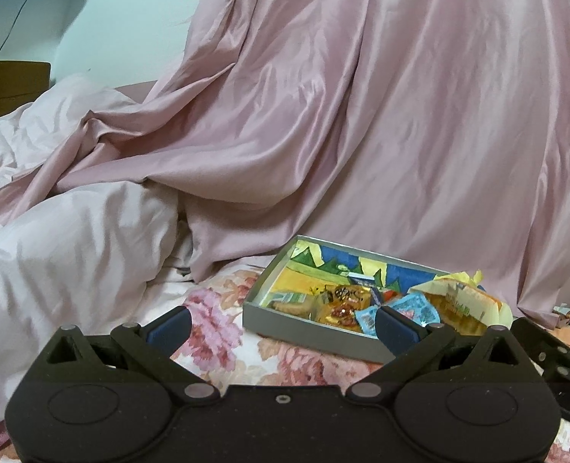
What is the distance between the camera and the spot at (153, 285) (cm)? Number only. 39.3
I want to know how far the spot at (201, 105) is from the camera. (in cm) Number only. 46.8
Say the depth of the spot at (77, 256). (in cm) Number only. 23.0
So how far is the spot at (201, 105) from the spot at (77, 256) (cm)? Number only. 35.4
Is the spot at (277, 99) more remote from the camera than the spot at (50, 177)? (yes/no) Yes.
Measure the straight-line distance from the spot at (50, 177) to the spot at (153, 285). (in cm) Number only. 23.0
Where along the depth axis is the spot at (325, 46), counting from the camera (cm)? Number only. 45.7
